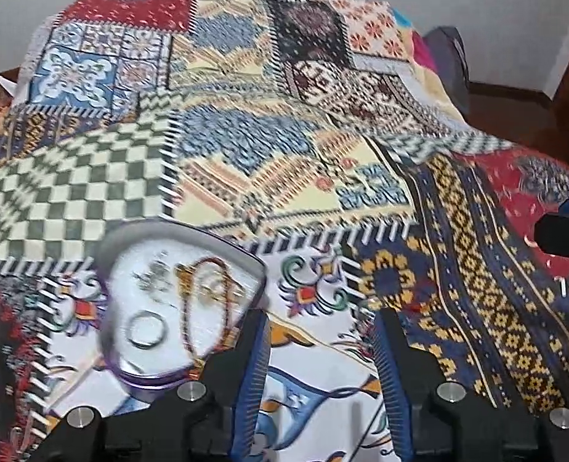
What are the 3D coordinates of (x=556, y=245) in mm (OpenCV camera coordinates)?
(118, 7, 134)

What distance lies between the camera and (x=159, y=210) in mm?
255

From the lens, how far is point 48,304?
203 millimetres

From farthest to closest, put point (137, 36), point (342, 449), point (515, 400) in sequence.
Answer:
point (137, 36) > point (515, 400) > point (342, 449)

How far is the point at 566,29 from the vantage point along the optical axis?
1.45m

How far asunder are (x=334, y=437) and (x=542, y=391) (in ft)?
0.46

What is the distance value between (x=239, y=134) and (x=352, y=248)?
0.428 ft

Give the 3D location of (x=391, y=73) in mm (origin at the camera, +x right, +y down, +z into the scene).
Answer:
(192, -289, 630)

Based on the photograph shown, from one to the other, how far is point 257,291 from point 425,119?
449 millimetres

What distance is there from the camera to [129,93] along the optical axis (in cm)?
49.2

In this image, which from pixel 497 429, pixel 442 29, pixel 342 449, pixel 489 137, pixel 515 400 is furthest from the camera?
pixel 442 29

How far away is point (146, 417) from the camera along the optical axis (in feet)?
0.23

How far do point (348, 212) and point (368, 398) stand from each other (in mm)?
123

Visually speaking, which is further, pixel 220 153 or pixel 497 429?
pixel 220 153

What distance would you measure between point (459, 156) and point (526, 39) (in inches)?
72.77

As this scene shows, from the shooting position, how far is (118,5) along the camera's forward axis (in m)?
0.53

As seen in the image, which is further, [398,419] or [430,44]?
[430,44]

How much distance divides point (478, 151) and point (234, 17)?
47.8cm

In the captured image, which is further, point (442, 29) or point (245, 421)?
point (442, 29)

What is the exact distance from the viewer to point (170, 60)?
53.3 cm

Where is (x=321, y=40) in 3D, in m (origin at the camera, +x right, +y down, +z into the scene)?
(0.060, -0.340, 0.612)

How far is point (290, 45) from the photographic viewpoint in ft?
1.93

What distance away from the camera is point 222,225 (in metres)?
0.25
